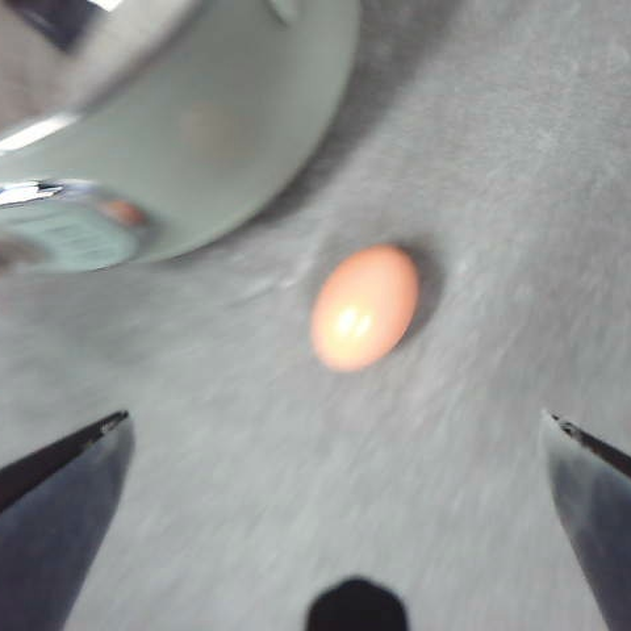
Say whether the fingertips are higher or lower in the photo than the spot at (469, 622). Higher.
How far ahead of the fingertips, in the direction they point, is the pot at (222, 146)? Approximately 13.4 cm.
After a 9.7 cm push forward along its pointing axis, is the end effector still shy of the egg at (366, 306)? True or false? True.
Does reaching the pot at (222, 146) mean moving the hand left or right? Left.
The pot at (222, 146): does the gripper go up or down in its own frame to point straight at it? Up.
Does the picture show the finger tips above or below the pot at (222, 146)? Below.
